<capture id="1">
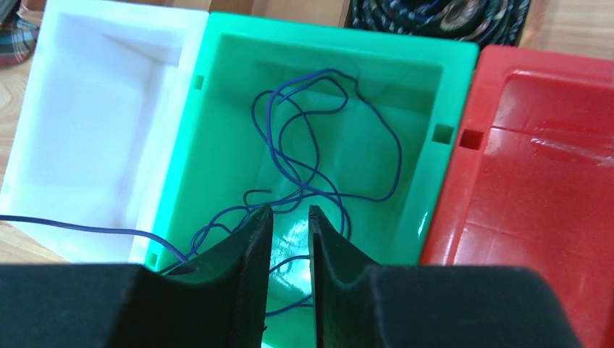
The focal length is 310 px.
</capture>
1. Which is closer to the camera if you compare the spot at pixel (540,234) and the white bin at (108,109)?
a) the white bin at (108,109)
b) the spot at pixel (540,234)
b) the spot at pixel (540,234)
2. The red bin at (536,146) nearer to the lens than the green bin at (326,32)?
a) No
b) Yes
a) No
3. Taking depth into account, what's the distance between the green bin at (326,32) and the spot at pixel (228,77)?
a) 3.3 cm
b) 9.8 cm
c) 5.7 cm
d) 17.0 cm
c) 5.7 cm
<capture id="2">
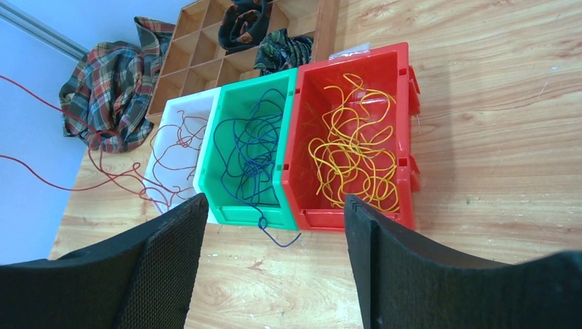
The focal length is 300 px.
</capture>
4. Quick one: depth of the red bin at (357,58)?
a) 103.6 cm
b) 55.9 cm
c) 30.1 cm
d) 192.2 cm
c) 30.1 cm
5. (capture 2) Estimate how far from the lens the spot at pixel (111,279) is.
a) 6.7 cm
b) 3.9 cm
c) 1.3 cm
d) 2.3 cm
a) 6.7 cm
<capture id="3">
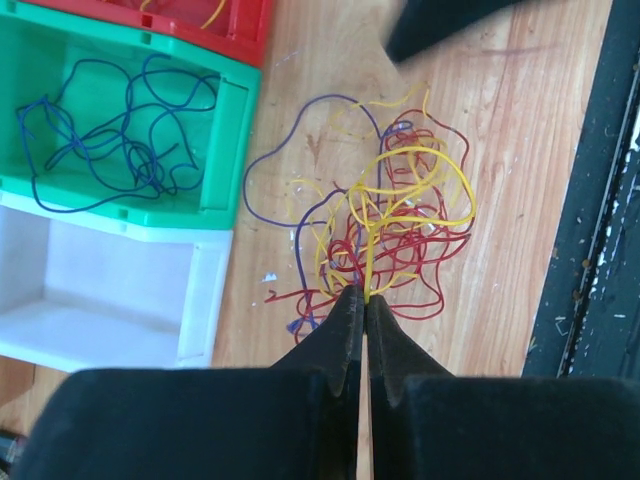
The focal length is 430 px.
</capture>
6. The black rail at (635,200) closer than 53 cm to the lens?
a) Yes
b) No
a) Yes
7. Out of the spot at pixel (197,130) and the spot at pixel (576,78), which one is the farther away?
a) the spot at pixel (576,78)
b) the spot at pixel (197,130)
b) the spot at pixel (197,130)
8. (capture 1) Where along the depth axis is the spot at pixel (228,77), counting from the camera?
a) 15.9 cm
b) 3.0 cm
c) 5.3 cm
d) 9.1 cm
a) 15.9 cm
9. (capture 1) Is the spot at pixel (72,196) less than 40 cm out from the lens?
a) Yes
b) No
a) Yes
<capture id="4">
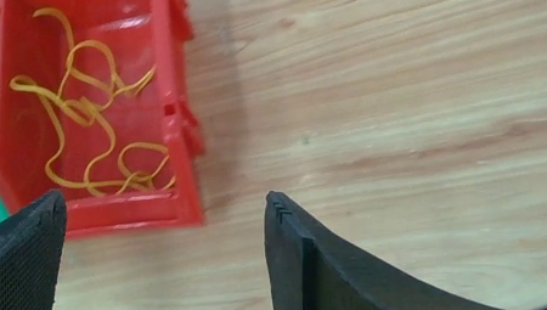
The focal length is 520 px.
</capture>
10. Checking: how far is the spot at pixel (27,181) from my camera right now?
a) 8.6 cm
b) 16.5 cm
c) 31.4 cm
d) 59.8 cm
c) 31.4 cm
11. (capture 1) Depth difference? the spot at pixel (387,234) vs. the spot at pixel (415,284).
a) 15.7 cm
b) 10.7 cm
a) 15.7 cm
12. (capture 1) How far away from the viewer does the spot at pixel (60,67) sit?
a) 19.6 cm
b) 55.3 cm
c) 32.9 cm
a) 19.6 cm
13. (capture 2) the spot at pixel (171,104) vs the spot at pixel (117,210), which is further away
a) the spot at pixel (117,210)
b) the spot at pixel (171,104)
a) the spot at pixel (117,210)
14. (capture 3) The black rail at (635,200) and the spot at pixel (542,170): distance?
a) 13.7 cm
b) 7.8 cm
b) 7.8 cm
